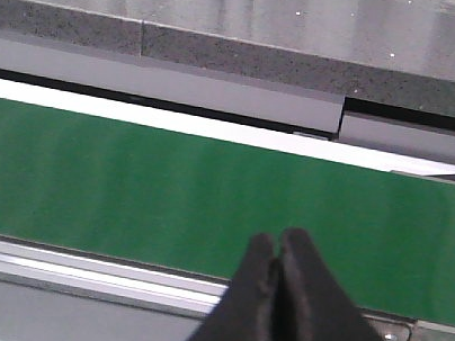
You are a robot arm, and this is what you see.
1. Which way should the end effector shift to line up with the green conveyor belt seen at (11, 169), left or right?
left
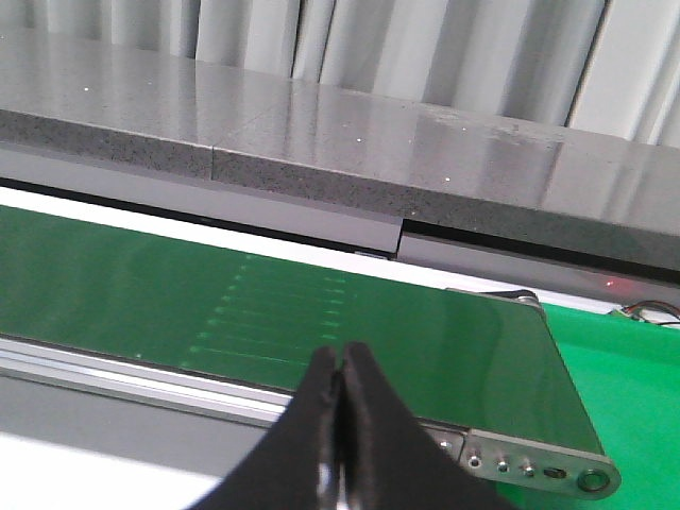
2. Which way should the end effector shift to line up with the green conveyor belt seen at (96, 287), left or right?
left
